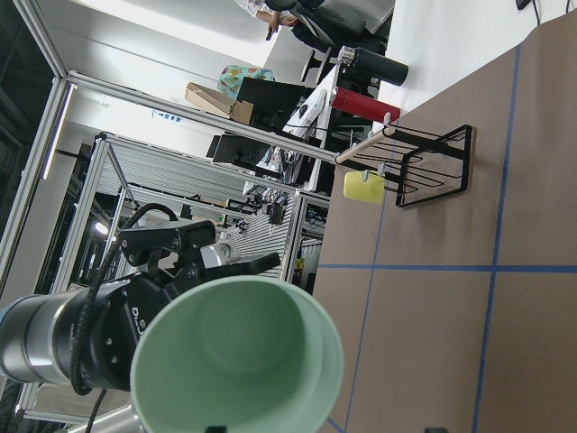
How far away from the viewer does the surface at x=356, y=336 sit?
104 cm
How far away from the viewer does the surface at x=255, y=330 sit?
26 cm
How far away from the viewer does the surface at x=79, y=385 sit?
28 cm
How far away from the viewer does the surface at x=45, y=372 sit?
32 cm
How far away from the viewer does the surface at x=327, y=325 sit?
21 cm
How far away from the viewer does the surface at x=297, y=114 sit?
264 cm
